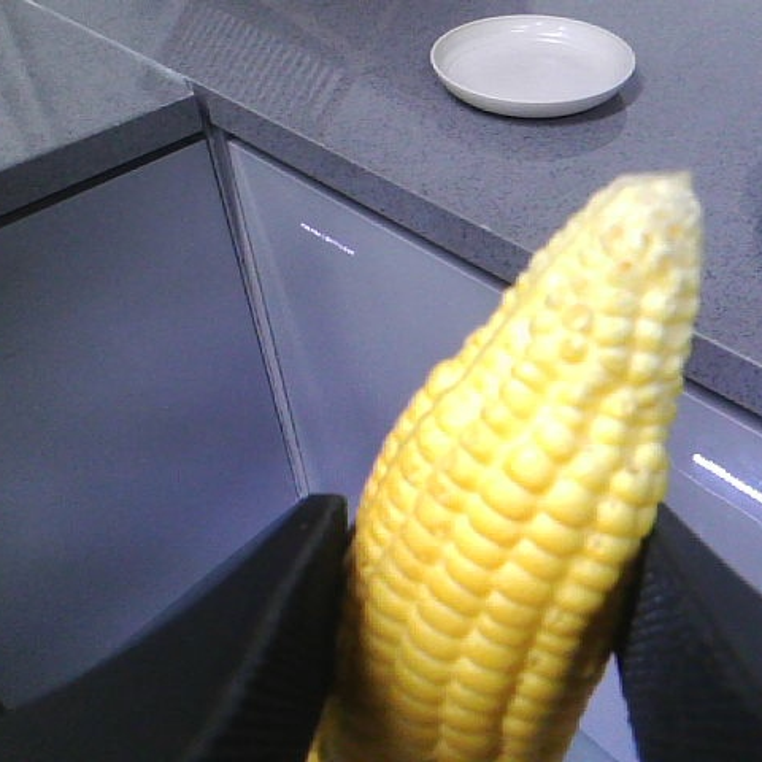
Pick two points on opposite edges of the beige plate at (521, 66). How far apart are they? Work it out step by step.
Physical size ≈ 20.5 cm
Endpoints: (432, 66), (635, 66)
Size in pixels = 635 - 432 = 203 px
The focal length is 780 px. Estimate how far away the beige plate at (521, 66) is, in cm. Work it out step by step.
Depth = focal length × physical size / size in pixels = 780 × 20.5 / 203 = 78.8 cm
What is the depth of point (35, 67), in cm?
82.8
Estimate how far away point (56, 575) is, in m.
0.979
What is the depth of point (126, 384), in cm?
90.9
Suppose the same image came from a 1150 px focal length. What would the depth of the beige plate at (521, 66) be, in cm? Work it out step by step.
Depth = focal length × physical size / size in pixels = 1150 × 20.5 / 203 = 116.1 cm
